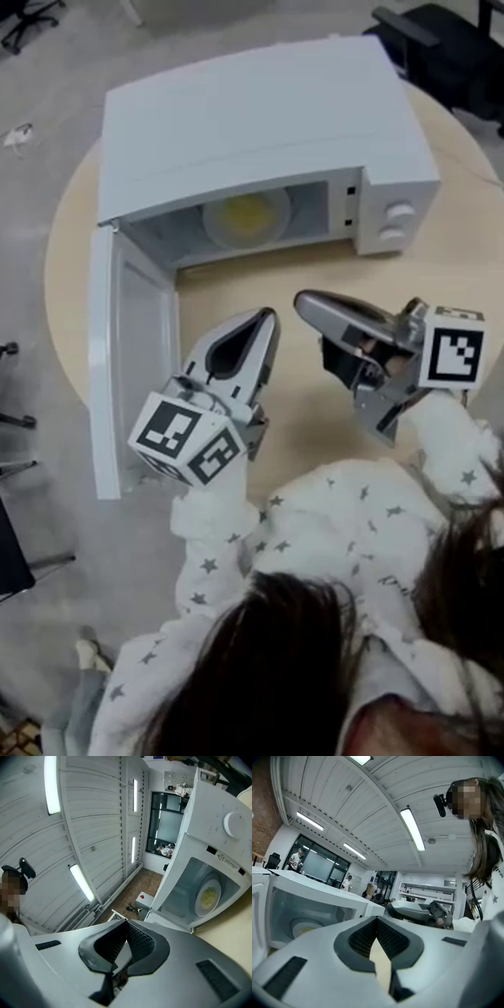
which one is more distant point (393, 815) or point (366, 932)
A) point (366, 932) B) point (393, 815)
B

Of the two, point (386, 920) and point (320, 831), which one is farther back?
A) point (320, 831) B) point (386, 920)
A

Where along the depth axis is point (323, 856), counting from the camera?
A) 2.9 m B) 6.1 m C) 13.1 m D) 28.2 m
A

